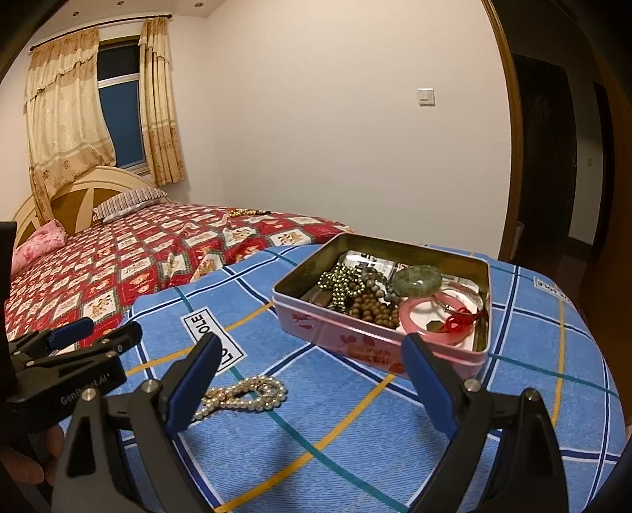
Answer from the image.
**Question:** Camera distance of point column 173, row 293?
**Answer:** Estimated at 28.9 cm.

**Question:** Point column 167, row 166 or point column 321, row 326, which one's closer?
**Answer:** Closer: point column 321, row 326

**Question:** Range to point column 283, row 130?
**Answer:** It's roughly 153.4 cm from the lens.

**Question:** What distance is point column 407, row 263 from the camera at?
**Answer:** 29.7 cm or so.

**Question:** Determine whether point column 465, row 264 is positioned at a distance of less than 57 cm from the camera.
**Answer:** Yep.

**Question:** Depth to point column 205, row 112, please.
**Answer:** I'd say 184.9 cm.

